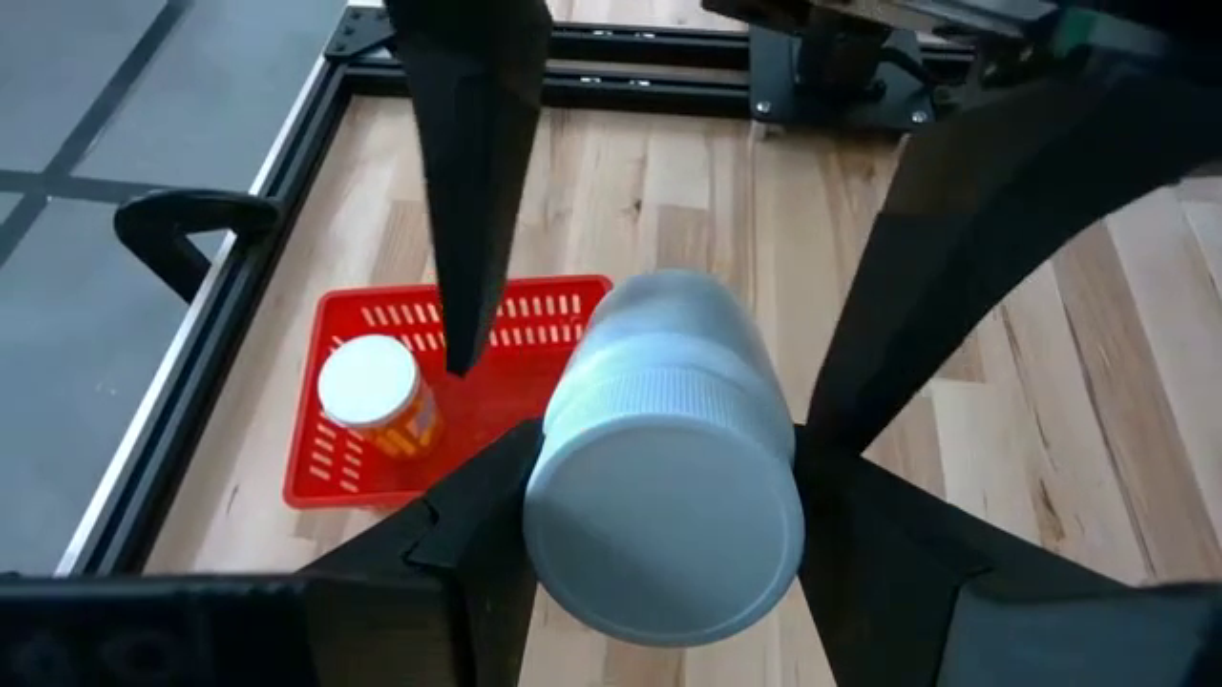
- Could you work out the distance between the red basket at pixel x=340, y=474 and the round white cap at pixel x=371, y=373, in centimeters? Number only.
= 6
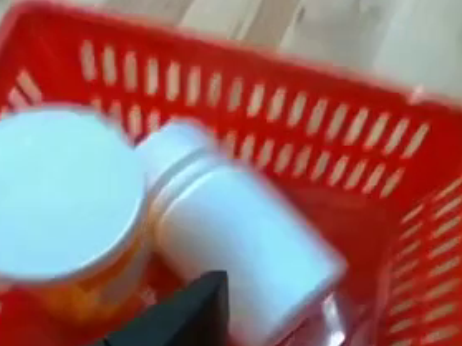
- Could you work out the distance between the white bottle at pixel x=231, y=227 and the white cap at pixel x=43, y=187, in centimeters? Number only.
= 5
